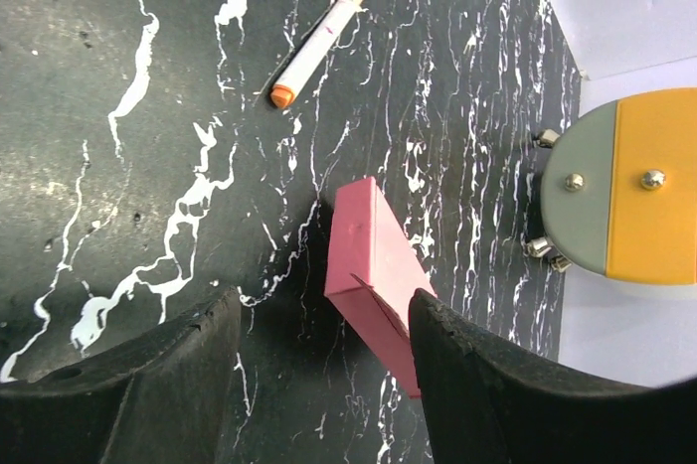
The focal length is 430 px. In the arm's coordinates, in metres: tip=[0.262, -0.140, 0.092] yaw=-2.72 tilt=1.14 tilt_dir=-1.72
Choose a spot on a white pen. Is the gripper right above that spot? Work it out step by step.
White pen: at (291, 81)
Going straight down, the gripper lands at: (195, 279)
Error right in the image ≈ 0.050 m
Error up in the image ≈ 0.102 m
Image right, in the arm's axes = (cos(yaw), sin(yaw)) = (cos(-2.72), sin(-2.72)) = (-0.912, -0.409)
Image up, in the arm's axes = (-sin(yaw), cos(yaw)) = (0.409, -0.912)
Move = error right · image right + error up · image up = 0.050 · (-0.912, -0.409) + 0.102 · (0.409, -0.912) = (-0.004, -0.113) m
New position = tip + move = (0.262, -0.140) + (-0.004, -0.113) = (0.258, -0.253) m
Length of the move = √((-0.004)² + (-0.113)²) = 0.113 m
Lined up (within 0.02 m)? 0.113 ≥ 0.02, so no
